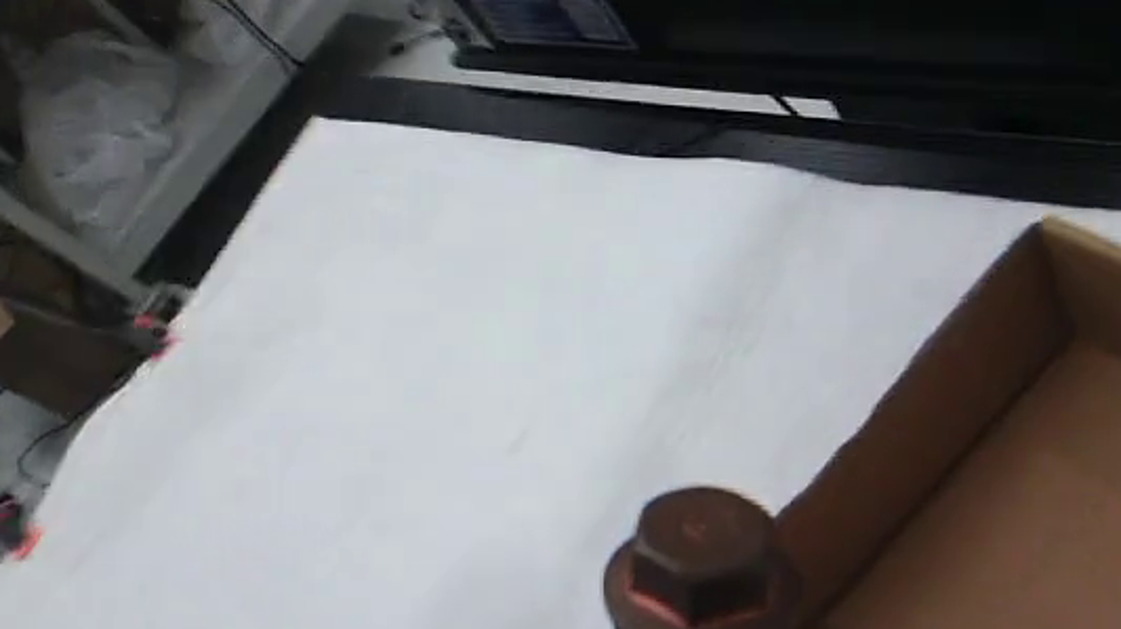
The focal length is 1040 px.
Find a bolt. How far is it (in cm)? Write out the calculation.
Location: (703, 548)
Opposite edges: (632, 557), (772, 557)
Size in pixels = 772 - 632 = 140 px
True size ≈ 1.4 cm
Depth = focal length · true size / size in pixels = 1040 · 1.4 / 140 = 10.4 cm
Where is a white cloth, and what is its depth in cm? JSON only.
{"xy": [297, 617], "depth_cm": 43.9}
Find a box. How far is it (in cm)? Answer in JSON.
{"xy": [1073, 548], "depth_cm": 28.4}
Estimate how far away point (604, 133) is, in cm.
51.4
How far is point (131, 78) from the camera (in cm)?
236.5
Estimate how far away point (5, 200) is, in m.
2.112
